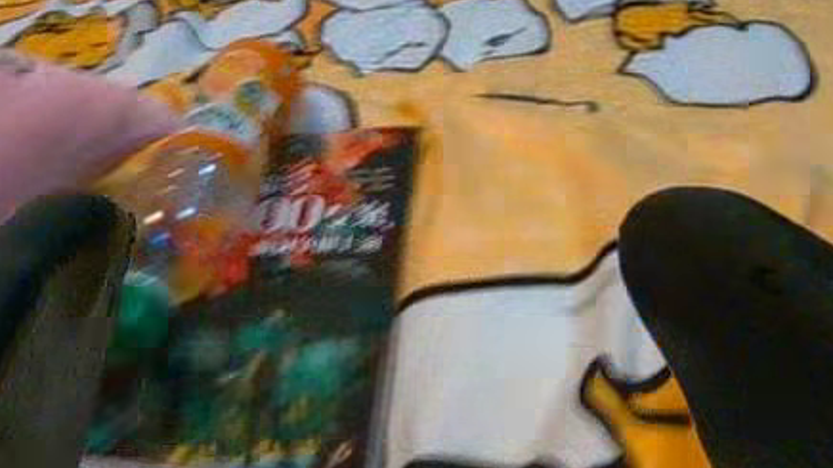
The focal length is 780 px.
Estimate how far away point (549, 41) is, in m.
0.587
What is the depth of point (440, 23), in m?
0.640
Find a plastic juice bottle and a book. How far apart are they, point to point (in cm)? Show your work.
Plastic juice bottle: pixel (192, 184), depth ≈ 35.8 cm
Book: pixel (264, 382), depth ≈ 31.4 cm
Gap in the image plane ≈ 8.6 cm
Depth gap = 35.8 − 31.4 = 4.4 cm
Total distance = √(gap in the image plane² + depth gap²) = √(8.6² + 4.4²) = 9.7 cm
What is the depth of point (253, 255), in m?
0.374
